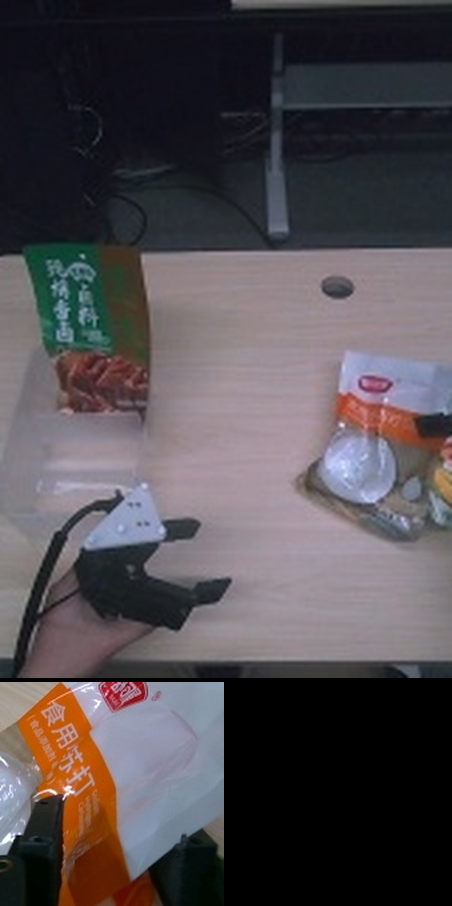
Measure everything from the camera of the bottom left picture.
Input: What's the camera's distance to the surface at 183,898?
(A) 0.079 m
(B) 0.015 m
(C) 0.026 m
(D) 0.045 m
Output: (A) 0.079 m
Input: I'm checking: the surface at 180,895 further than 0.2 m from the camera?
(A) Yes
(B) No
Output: (B) No
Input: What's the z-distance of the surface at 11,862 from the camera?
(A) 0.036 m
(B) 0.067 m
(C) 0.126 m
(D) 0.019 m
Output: (B) 0.067 m
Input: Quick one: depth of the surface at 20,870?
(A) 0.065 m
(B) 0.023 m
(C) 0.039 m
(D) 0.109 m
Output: (A) 0.065 m
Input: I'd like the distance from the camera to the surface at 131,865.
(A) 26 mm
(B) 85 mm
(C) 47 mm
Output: (B) 85 mm
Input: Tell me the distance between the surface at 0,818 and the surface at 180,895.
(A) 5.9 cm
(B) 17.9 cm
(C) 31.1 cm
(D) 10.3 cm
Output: (D) 10.3 cm
